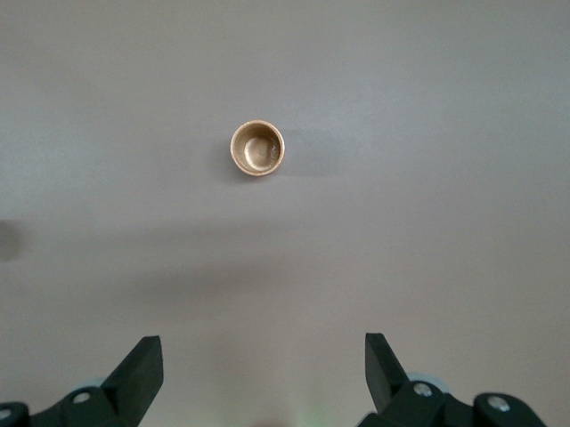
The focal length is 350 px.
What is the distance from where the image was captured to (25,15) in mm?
601

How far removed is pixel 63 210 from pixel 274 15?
53.1 centimetres

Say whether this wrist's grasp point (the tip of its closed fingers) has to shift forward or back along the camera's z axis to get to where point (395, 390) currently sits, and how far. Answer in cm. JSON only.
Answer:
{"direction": "back", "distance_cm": 5.1}

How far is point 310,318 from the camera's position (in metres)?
0.681

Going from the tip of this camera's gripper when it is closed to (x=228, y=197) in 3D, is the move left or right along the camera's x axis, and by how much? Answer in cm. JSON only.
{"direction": "left", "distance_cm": 10.0}

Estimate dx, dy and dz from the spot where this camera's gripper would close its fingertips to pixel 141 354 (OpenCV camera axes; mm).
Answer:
(-45, -6, -32)

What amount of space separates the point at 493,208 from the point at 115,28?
0.772 meters

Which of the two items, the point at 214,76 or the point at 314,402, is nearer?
the point at 214,76

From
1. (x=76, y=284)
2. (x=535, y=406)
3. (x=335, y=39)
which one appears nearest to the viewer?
(x=335, y=39)

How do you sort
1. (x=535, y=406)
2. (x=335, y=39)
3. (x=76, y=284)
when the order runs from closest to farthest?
1. (x=335, y=39)
2. (x=76, y=284)
3. (x=535, y=406)

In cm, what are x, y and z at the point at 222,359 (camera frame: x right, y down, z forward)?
(-13.1, 29.2, 69.1)

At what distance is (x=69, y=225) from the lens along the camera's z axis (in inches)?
25.64

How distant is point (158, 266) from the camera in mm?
664

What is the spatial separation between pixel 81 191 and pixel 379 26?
626 mm

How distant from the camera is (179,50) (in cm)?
61.2

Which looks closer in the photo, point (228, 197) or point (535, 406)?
point (228, 197)

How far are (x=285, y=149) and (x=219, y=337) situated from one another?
393mm

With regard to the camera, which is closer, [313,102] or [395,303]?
[313,102]

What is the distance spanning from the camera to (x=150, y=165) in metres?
0.638

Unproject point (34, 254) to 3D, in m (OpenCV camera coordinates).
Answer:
(-0.488, 0.077, 0.658)

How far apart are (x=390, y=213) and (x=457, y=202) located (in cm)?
12.9

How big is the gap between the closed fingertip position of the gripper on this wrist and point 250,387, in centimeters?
61.5

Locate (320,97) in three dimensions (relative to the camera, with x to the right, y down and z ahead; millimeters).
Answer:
(60, -214, 627)

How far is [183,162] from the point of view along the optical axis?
0.638m

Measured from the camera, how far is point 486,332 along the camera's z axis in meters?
0.690

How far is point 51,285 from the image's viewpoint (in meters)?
0.666

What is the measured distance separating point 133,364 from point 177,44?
2.037ft
